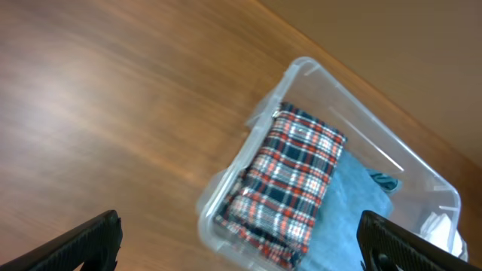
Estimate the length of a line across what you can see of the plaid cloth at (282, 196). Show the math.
Actual size ≈ 22.8 cm
Edges: (254, 246), (324, 124)
Size in the image = √((324 − 254)² + (246 − 124)²) = 141 px
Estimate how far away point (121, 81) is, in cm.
37.2
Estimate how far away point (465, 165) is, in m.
0.666
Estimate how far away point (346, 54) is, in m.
0.533
